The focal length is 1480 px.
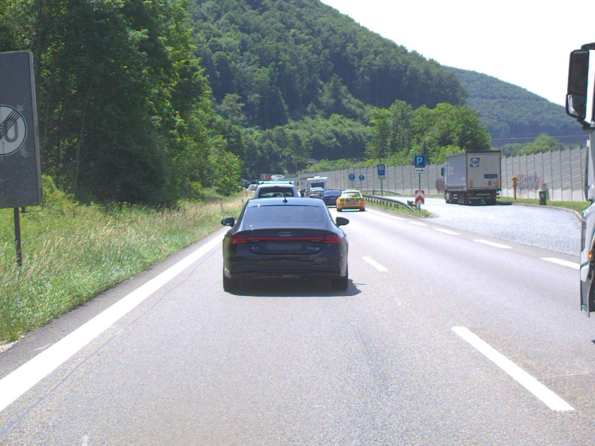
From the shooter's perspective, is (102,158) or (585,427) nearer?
(585,427)

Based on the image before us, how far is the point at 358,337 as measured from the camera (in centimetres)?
1520

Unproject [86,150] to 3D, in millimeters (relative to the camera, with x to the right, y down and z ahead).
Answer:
(-9484, -3264, 66332)

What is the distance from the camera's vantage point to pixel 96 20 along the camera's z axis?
212 feet

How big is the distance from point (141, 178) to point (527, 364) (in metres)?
53.0

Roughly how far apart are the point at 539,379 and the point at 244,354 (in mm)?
2829

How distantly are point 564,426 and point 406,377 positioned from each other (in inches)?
100.0

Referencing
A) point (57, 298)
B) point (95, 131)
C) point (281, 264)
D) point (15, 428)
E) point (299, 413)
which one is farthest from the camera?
point (95, 131)

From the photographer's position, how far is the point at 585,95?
1419cm

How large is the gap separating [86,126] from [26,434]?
2280 inches

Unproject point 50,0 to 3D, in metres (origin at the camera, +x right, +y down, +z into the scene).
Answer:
(-11.21, -10.05, 66.74)

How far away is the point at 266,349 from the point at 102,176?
2018 inches

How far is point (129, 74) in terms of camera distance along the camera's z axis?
2570 inches

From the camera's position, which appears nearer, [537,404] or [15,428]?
[15,428]

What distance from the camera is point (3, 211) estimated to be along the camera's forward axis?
34348 millimetres

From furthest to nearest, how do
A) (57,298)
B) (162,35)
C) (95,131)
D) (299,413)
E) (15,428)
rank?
(162,35)
(95,131)
(57,298)
(299,413)
(15,428)

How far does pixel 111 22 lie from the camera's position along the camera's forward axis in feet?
213

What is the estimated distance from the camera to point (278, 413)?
32.9 feet

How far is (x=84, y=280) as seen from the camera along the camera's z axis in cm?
1912

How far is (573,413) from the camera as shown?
10.2 metres

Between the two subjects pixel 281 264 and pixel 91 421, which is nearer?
pixel 91 421

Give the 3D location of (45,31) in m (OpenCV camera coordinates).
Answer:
(-11.64, -8.80, 68.05)

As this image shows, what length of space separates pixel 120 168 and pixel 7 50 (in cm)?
1046
